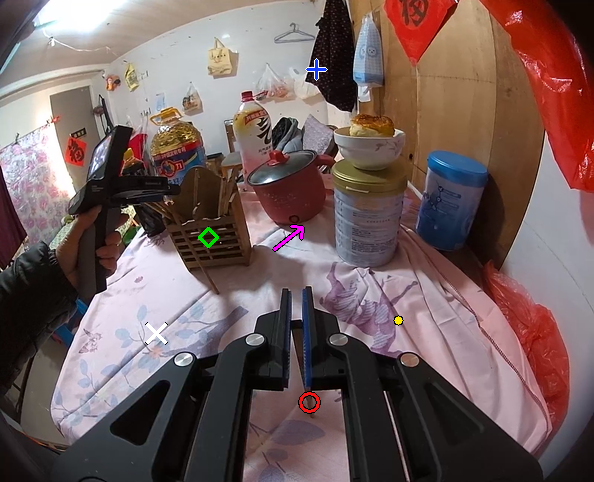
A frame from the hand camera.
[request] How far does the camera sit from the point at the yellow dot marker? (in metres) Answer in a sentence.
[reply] The point at the yellow dot marker sits about 0.301m away.
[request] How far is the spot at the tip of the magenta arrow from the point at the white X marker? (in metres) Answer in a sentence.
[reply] My estimate is 0.384m.
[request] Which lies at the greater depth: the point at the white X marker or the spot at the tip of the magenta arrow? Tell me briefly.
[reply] The spot at the tip of the magenta arrow.
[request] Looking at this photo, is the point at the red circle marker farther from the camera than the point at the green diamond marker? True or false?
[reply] false
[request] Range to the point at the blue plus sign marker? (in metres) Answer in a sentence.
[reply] It's about 1.038m away.
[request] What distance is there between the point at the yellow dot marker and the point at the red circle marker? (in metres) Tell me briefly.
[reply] Roughly 0.174m in a straight line.
